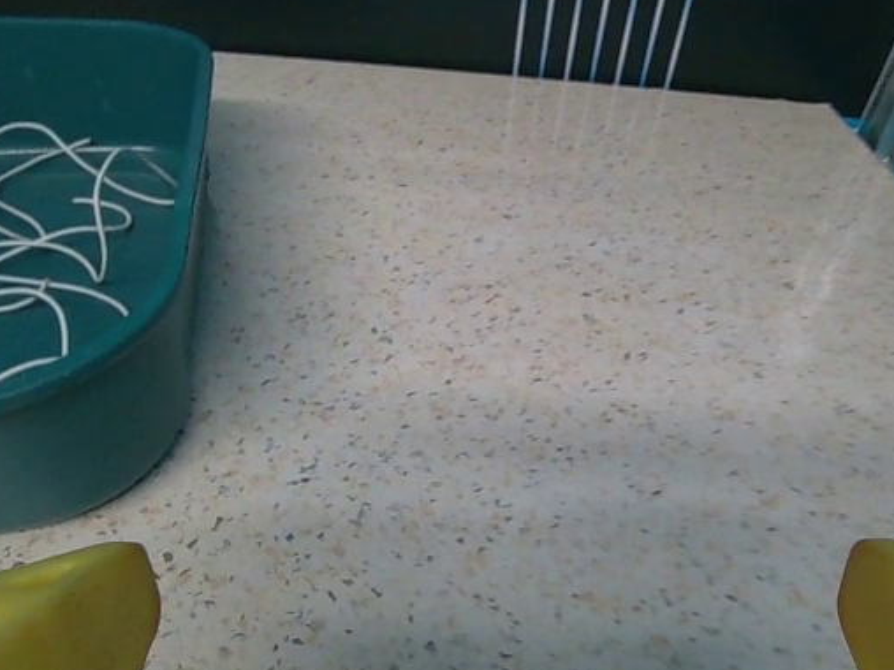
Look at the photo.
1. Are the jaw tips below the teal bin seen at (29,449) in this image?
yes
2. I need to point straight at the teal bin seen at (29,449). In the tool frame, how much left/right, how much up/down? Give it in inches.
4 to the left / 1 down
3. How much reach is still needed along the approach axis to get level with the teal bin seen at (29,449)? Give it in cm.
6
